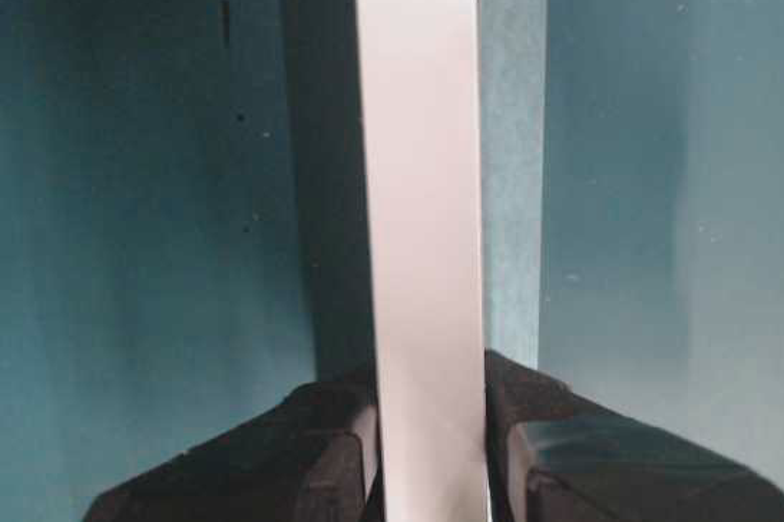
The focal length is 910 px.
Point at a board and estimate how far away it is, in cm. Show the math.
Position in the image: (423, 207)
Endpoints: (373, 319), (482, 314)
Apparent span = √((482 − 373)² + (319 − 314)²) = 109 px
True span ≈ 1.5 cm
Depth = focal length × true span ÷ apparent span = 910 × 1.5 ÷ 109 = 12.5 cm
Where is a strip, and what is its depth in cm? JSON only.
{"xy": [515, 164], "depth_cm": 14.7}
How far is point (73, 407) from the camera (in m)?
0.159
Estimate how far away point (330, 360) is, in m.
0.157
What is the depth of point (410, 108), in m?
0.118
